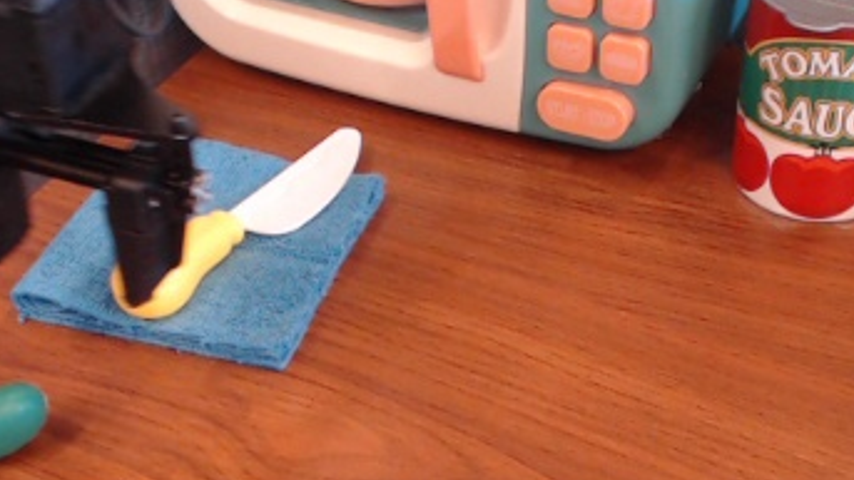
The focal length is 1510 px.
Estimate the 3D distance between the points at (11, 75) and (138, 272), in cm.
6.9
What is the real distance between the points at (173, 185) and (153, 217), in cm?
1.2
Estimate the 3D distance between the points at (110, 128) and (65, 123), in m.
0.014
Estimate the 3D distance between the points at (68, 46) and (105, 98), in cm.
2.0
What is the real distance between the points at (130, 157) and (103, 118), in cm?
1.4
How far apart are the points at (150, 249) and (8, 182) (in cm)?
6.8
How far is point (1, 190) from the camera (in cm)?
49.6
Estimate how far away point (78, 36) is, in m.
0.442
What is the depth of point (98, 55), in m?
0.455
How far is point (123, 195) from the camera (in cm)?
45.3
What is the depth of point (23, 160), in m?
0.472
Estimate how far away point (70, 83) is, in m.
0.444
